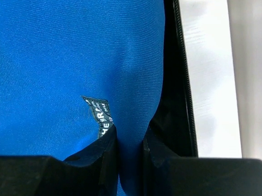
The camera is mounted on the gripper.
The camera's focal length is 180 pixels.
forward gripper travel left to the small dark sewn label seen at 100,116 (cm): 1.5
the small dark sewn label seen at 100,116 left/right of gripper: left
